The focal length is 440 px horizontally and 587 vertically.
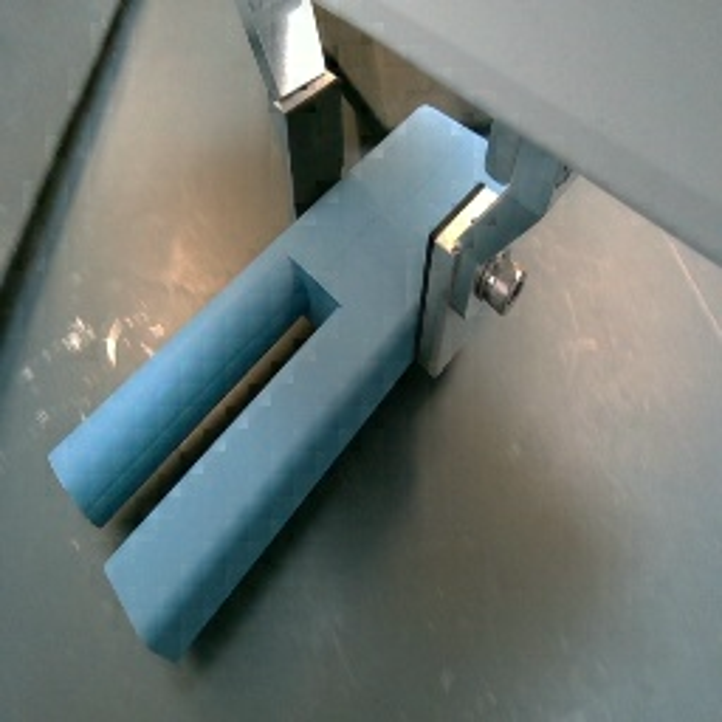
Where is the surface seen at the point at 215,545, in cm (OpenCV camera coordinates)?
(-3.4, 3.4, 10.8)

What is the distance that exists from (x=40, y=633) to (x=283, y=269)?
0.102m

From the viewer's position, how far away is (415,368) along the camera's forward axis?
0.146 metres

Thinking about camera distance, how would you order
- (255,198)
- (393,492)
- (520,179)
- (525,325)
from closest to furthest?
(520,179) < (393,492) < (525,325) < (255,198)

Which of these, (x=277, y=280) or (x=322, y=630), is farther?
(x=277, y=280)

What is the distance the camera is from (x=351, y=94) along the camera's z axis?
186 millimetres

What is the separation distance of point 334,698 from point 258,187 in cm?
15.2

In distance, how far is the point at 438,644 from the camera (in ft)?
0.357

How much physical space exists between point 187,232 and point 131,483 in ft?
0.281

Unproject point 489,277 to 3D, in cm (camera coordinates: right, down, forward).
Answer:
(3.6, -1.6, 11.5)

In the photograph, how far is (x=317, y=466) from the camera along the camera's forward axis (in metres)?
0.125

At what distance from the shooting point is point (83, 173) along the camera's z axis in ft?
0.672

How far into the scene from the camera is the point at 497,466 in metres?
0.129

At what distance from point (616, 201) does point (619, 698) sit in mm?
138

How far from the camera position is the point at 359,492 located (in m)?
0.128

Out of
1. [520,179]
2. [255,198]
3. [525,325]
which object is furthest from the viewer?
[255,198]

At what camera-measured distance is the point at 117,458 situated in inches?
4.90

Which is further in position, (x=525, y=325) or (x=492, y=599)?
(x=525, y=325)

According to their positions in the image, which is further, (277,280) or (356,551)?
(277,280)

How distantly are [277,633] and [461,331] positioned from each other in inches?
3.32

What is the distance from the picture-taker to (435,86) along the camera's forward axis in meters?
0.209

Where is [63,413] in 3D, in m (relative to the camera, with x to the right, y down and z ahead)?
(-0.097, 0.013, 0.146)
